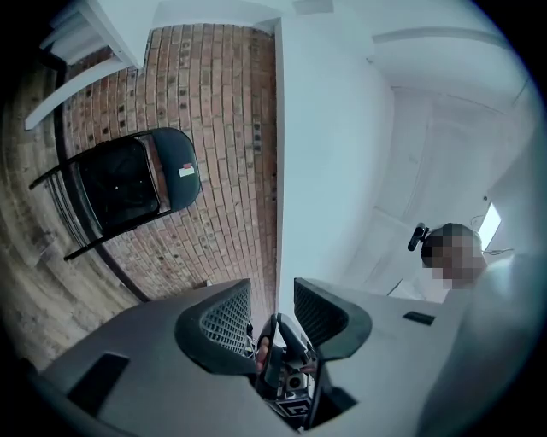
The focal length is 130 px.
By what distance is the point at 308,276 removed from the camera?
159.5cm

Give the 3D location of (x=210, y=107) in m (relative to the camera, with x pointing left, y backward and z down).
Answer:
(0.326, -0.520, -0.580)

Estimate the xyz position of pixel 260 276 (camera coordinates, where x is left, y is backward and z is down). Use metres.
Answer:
(0.133, -1.324, 0.650)

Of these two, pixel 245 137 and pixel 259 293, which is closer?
pixel 245 137

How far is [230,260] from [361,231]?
1917 mm

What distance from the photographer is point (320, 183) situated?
0.930m

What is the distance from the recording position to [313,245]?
1.268m

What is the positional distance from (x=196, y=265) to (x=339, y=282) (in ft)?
9.897

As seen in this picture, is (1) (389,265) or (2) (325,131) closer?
(2) (325,131)

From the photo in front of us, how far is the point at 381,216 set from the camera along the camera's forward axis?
160.1 cm

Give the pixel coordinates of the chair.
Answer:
(129, 183)

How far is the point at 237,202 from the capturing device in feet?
2.780

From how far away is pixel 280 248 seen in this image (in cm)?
108.1

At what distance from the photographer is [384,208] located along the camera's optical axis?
1541mm

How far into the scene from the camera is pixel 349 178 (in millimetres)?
1072

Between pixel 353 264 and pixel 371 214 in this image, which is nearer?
pixel 371 214

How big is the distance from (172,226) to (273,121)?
925 mm

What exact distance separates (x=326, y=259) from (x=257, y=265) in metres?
0.945
